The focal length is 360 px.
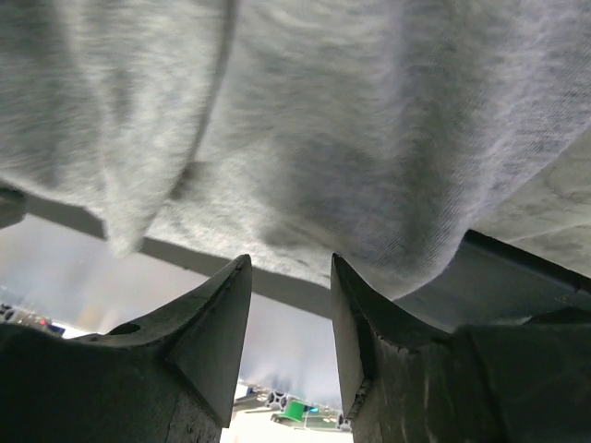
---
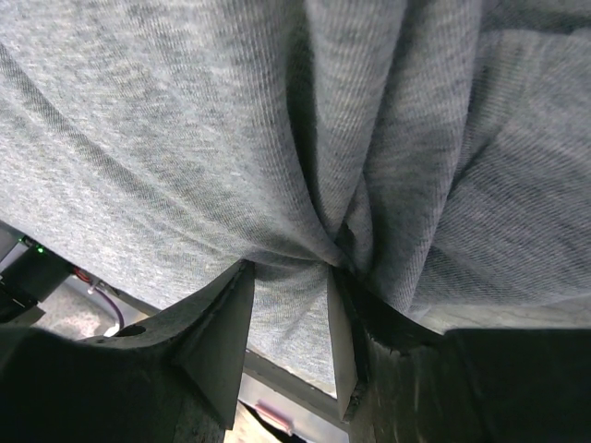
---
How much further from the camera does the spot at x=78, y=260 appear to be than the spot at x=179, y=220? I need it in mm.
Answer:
74 millimeters
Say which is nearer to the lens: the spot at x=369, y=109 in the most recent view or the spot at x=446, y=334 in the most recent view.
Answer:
the spot at x=446, y=334 in the most recent view
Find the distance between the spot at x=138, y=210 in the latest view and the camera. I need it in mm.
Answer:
149 millimeters
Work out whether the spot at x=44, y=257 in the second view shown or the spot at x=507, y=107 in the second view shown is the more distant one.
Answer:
the spot at x=44, y=257 in the second view shown
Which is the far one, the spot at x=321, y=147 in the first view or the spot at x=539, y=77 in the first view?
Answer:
the spot at x=321, y=147 in the first view
